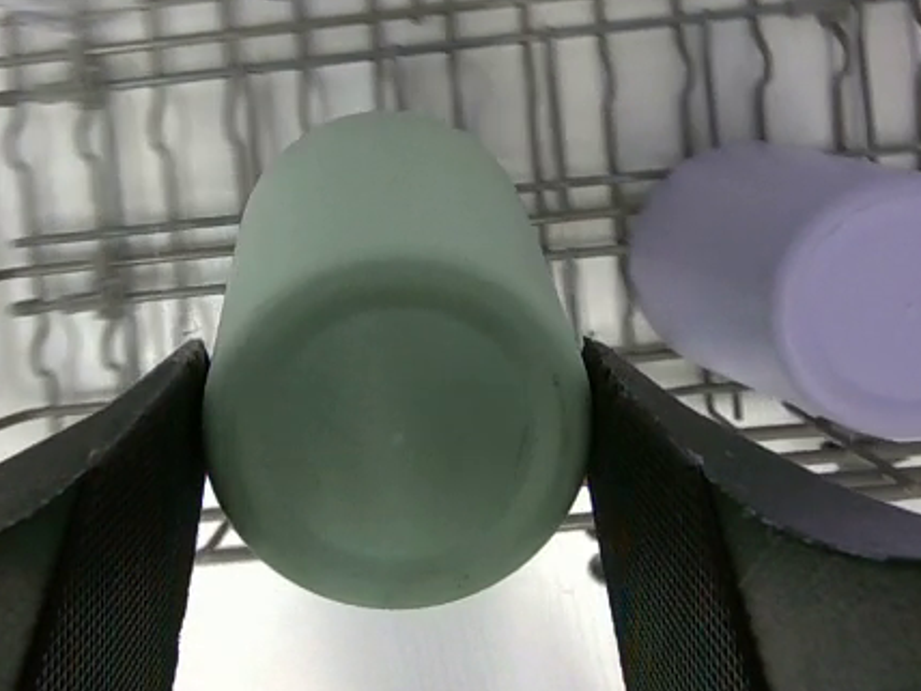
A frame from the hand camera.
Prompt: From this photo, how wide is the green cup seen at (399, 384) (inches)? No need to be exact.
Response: 2 in.

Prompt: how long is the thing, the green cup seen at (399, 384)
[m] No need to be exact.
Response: 0.09 m.

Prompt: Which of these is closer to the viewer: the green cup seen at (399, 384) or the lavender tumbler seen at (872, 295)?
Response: The green cup.

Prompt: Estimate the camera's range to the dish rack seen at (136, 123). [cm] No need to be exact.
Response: 33 cm.

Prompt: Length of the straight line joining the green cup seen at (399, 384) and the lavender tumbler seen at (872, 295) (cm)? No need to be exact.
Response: 13 cm.

